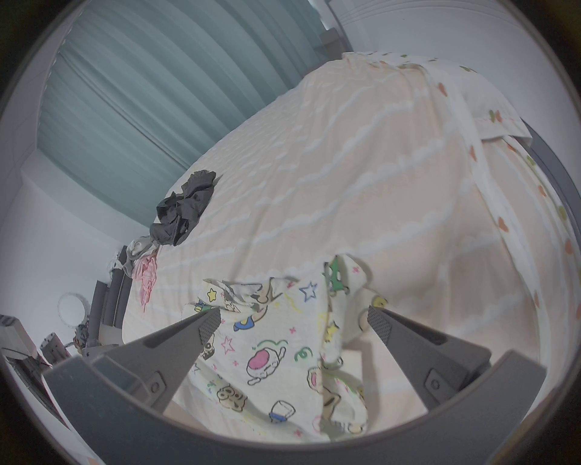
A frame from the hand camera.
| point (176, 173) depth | 1427mm |
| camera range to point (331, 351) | 127mm |
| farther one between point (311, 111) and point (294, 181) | point (311, 111) |
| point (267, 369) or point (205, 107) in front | point (267, 369) |
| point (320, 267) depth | 196mm |
